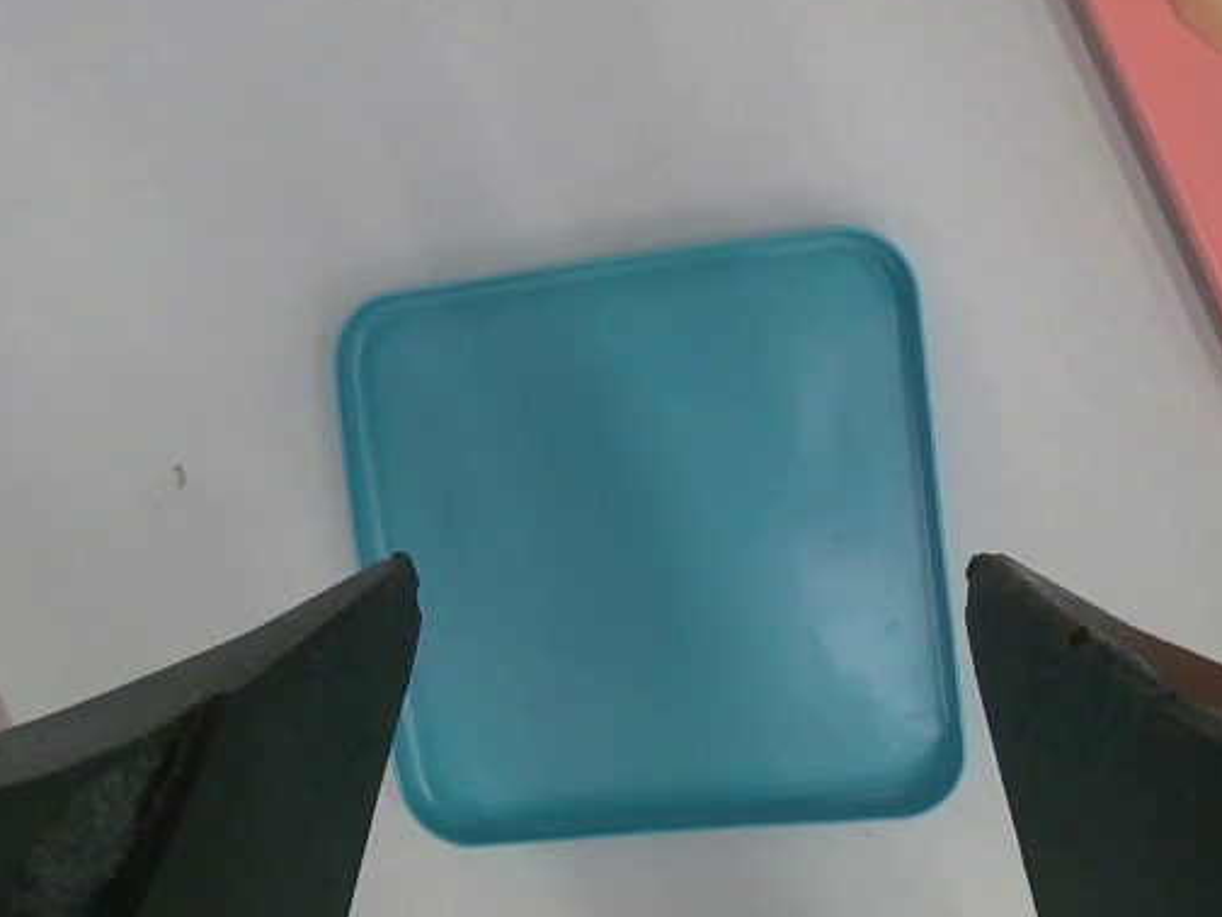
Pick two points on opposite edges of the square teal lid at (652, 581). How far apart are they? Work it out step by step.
Physical size ≈ 18.9 cm
Edges: (619, 260), (678, 825)
Size in pixels = √((678 - 619)² + (825 - 260)²) = 568 px
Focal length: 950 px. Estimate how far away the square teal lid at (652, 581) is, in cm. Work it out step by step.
Distance from the camera = focal length × physical size / size in pixels = 950 × 18.9 / 568 = 31.6 cm
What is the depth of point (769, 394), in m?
0.301
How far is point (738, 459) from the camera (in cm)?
30.5
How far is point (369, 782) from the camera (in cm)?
12.7
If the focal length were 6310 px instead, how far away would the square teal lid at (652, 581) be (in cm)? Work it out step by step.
Distance from the camera = focal length × physical size / size in pixels = 6310 × 18.9 / 568 = 210.0 cm
